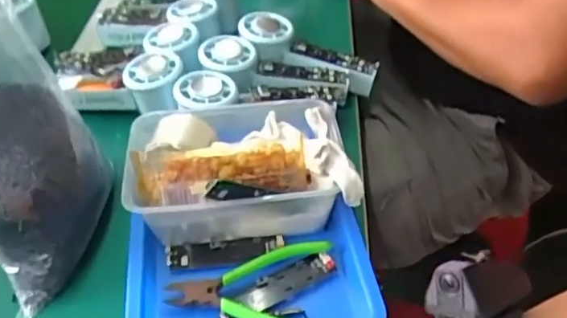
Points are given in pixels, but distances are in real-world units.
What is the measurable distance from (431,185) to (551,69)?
0.850 ft

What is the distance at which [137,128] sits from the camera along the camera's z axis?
1.518ft

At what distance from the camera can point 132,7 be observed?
0.65m

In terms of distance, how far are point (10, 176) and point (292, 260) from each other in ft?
0.69

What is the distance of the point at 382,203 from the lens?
2.307 feet

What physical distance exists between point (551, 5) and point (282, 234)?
323mm

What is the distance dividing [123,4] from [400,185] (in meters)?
0.41

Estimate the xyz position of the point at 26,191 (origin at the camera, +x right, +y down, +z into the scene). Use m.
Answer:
(-0.178, 0.022, 0.375)

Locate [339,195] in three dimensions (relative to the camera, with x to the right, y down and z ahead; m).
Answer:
(0.042, 0.027, 0.405)

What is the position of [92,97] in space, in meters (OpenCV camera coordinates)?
(-0.192, -0.062, 0.547)

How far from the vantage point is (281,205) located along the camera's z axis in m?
0.40

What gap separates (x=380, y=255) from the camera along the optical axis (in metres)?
0.74

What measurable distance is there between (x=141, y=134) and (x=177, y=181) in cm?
9.1

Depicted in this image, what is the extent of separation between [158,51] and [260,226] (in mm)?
227

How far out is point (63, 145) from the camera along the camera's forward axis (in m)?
0.40

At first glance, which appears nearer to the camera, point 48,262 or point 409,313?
point 48,262

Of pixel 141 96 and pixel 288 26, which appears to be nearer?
pixel 141 96

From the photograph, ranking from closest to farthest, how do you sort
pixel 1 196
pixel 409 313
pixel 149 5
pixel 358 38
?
pixel 1 196, pixel 149 5, pixel 358 38, pixel 409 313

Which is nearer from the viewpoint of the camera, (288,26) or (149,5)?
(288,26)

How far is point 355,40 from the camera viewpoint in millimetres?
895

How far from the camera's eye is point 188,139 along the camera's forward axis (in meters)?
0.46

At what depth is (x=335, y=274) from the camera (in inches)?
16.16

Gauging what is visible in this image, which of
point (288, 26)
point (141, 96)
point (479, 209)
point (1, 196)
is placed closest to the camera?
point (1, 196)
